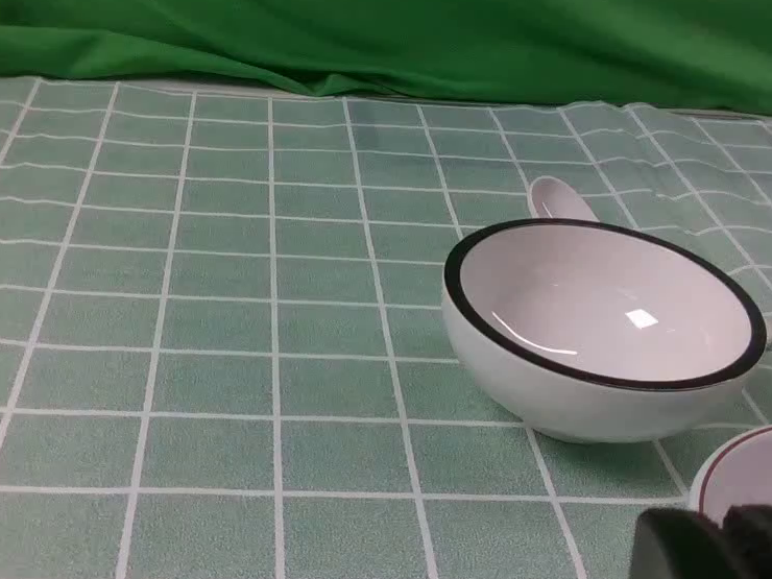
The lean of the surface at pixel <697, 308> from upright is 44°.
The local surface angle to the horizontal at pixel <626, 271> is 44°.
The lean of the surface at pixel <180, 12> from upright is 7°.
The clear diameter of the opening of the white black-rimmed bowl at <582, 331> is 105 millimeters.
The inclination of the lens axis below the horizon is 32°.
